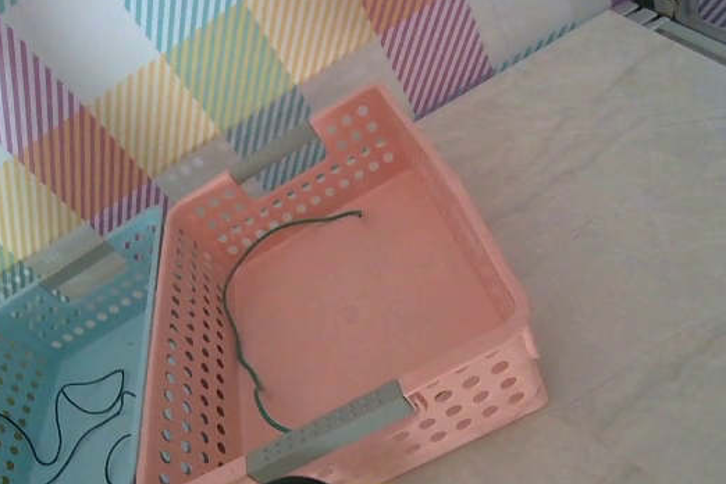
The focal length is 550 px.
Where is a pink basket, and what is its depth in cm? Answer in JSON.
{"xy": [387, 341], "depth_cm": 36.4}
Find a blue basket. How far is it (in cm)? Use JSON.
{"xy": [34, 359], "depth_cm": 52.5}
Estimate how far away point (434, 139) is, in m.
0.497
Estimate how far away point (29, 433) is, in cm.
47.8
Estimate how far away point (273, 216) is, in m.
0.483
